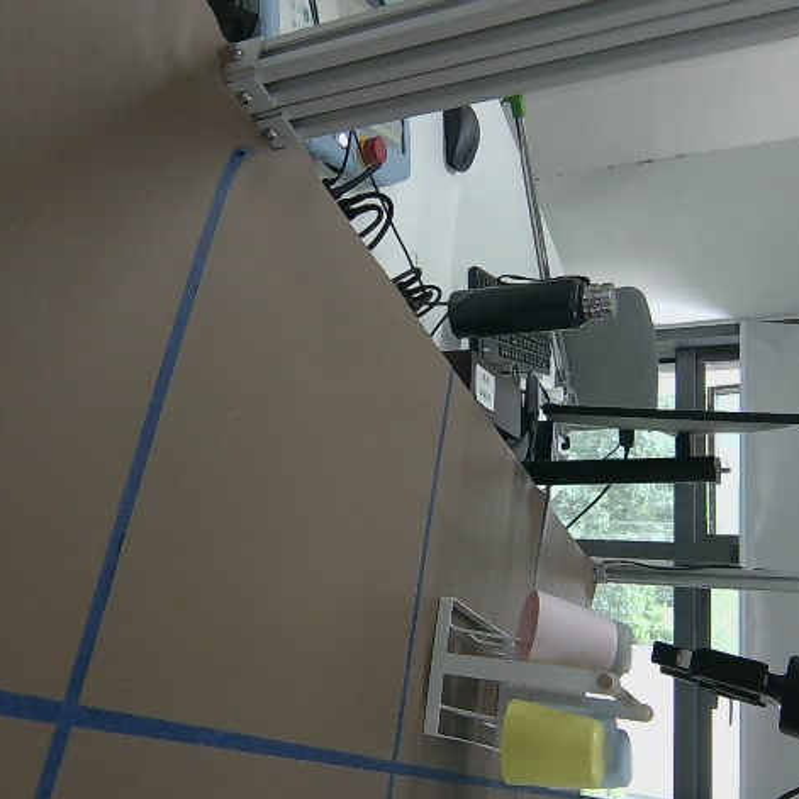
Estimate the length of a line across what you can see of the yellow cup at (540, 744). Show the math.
Actual span ≈ 9.1 cm
Edges: (501, 744), (604, 744)
Span in pixels = 604 − 501 = 103 px
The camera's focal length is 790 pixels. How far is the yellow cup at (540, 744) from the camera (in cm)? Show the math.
Distance from the camera = focal length × actual span ÷ span in pixels = 790 × 9.1 ÷ 103 = 69.8 cm
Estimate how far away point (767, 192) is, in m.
2.285
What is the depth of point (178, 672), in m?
0.443
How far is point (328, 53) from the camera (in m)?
0.462
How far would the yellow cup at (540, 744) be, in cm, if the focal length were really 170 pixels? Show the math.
Distance from the camera = focal length × actual span ÷ span in pixels = 170 × 9.1 ÷ 103 = 15.0 cm
